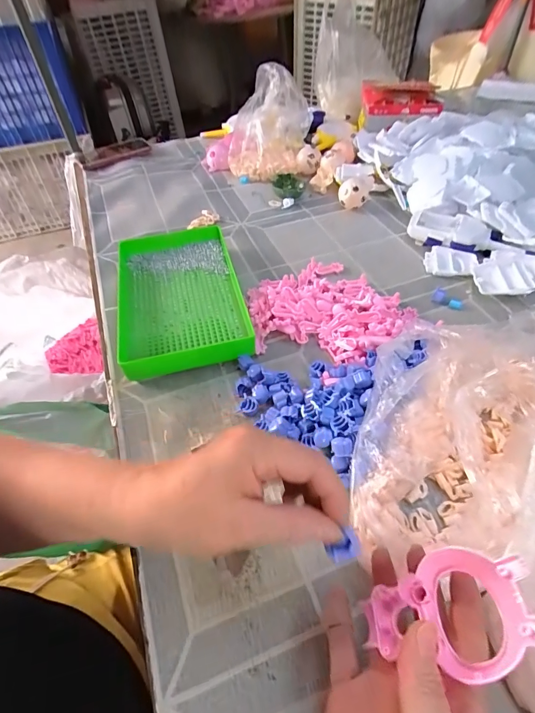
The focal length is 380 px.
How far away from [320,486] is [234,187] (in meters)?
0.66

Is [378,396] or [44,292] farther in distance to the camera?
[44,292]

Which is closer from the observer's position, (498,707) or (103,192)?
(498,707)

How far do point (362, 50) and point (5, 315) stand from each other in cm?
95.2

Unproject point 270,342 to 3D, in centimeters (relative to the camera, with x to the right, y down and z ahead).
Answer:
(0.3, -1.7, 46.1)

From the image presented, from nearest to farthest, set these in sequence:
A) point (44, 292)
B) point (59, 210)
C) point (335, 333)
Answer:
point (335, 333), point (44, 292), point (59, 210)

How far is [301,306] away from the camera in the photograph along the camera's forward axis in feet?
1.49

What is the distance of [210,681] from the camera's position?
25.5cm

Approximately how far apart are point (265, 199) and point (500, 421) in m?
0.54

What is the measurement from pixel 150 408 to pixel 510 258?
49.3 cm

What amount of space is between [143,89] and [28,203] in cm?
83.6

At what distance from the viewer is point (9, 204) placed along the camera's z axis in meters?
1.94

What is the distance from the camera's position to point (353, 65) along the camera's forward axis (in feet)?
2.64

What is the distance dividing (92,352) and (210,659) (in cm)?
102.8

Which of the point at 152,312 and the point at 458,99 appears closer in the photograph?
the point at 152,312

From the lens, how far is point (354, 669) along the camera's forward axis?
22.7 cm

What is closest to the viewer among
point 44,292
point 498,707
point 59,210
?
point 498,707

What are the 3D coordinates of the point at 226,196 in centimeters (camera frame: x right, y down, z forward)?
(-7.7, -30.6, 73.3)

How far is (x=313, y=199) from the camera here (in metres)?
0.69

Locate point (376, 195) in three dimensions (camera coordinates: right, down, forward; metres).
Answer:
(0.192, -0.283, 0.675)

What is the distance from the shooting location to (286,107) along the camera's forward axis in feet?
2.39

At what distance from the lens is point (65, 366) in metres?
1.12

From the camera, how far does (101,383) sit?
77.4cm
